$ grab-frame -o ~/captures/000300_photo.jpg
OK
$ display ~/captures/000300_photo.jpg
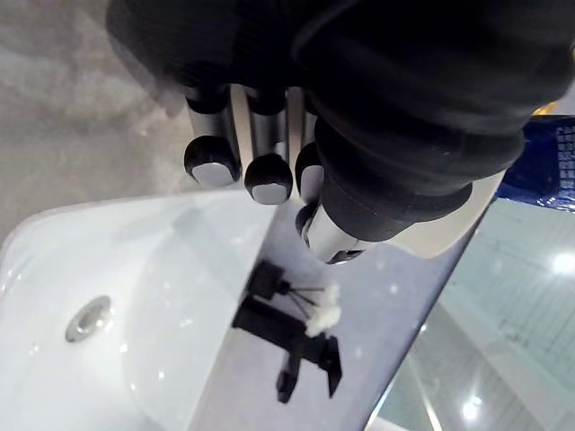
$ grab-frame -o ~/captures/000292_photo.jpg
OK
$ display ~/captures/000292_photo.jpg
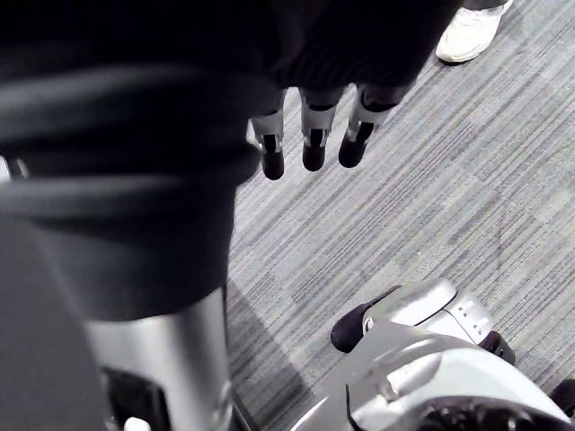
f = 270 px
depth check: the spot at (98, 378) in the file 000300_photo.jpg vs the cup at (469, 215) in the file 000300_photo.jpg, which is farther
the spot at (98, 378) in the file 000300_photo.jpg
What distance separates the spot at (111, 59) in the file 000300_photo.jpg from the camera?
about 141 mm
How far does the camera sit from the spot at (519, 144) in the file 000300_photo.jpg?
about 62 mm
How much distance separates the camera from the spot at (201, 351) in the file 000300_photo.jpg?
about 378 mm
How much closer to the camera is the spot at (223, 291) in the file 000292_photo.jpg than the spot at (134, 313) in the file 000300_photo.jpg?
272 mm
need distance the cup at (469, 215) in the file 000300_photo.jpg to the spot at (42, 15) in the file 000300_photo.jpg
about 218 mm
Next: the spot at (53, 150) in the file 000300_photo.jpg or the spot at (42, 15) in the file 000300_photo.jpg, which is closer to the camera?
the spot at (42, 15) in the file 000300_photo.jpg
